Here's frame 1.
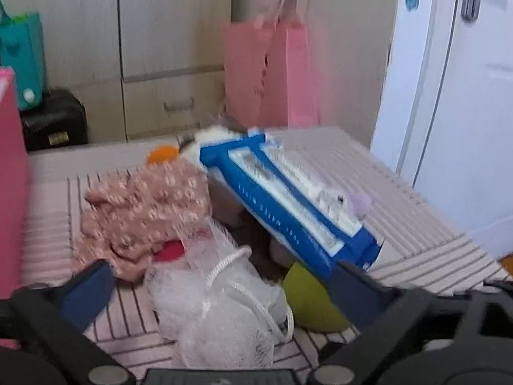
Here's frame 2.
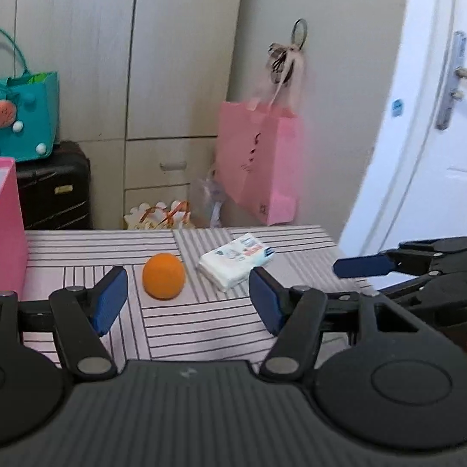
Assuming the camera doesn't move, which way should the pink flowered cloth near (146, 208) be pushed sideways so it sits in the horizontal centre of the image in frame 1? right
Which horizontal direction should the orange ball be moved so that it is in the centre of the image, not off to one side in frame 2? right
